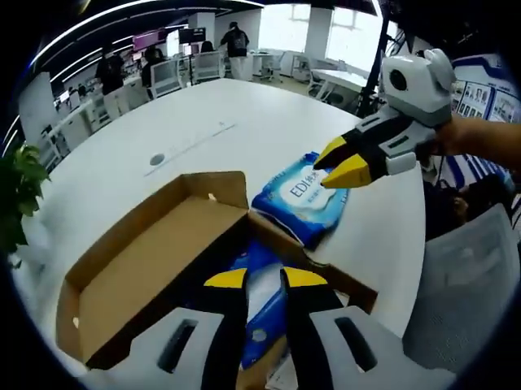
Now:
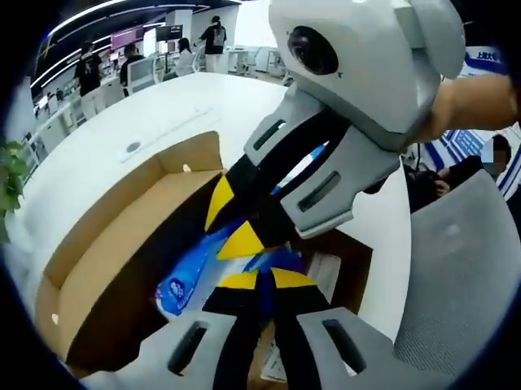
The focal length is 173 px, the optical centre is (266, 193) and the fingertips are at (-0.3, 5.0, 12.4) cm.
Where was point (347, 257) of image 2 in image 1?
[354, 294]
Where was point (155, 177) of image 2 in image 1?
[181, 197]
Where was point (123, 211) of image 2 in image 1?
[150, 227]
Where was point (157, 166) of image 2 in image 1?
[182, 187]
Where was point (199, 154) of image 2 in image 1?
[225, 189]
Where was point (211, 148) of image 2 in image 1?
[237, 186]
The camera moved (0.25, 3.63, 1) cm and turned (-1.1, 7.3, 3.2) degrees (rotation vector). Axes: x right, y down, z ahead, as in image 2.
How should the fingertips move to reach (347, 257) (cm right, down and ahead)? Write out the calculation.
In image 1: (354, 294)
Lens distortion: too large to triangulate
Depth ≈ 13.3 cm
Right of the camera ≈ 7.1 cm
Down from the camera ≈ 5.6 cm
Offset = (right, down, depth) - fingertips = (7.1, 5.6, 13.3) - (-0.3, 5.0, 12.4) = (7.4, 0.6, 0.9) cm
Would closing now pinch that exact spot? no
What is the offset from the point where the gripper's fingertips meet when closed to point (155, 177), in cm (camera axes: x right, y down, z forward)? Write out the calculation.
In image 1: (181, 197)
Lens distortion: too large to triangulate
Depth ≈ 23.0 cm
Right of the camera ≈ -17.4 cm
Down from the camera ≈ -2.6 cm
Offset = (right, down, depth) - fingertips = (-17.4, -2.6, 23.0) - (-0.3, 5.0, 12.4) = (-17.1, -7.6, 10.6) cm
Would closing now pinch that exact spot? no
